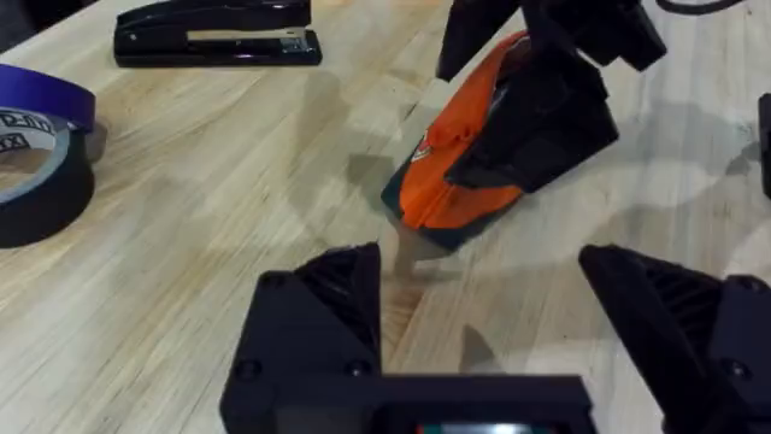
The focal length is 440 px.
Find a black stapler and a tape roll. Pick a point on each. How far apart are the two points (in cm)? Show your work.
Black stapler: pixel (190, 31), depth ≈ 38.9 cm
Tape roll: pixel (46, 106), depth ≈ 27.5 cm
Difference in the image plane ≈ 10.4 cm
Depth difference = 38.9 - 27.5 = 11.4 cm
Distance = √(difference in the image plane² + depth difference²) = √(10.4² + 11.4²) = 15.4 cm
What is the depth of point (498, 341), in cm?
32.9
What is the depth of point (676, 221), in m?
0.437
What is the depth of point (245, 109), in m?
0.394
